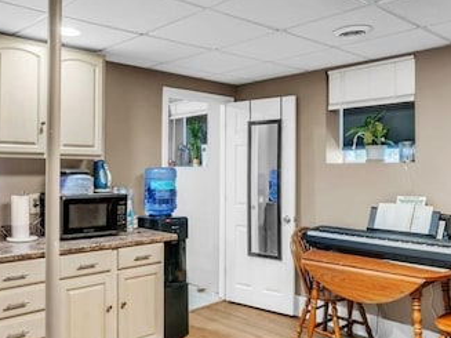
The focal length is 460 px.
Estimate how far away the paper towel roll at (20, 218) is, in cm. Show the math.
Endpoints: (19, 195), (19, 241)
True size ≈ 32.7 cm
Size in the image = 241 − 195 = 46 px
Distance = focal length × true size / size in the image = 460 × 32.7 / 46 = 327.0 cm
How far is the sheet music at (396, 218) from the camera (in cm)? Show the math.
Endpoints: (375, 217), (412, 217)
True size ≈ 29.4 cm
Size in the image = 412 − 375 = 37 px
Distance = focal length × true size / size in the image = 460 × 29.4 / 37 = 365.5 cm
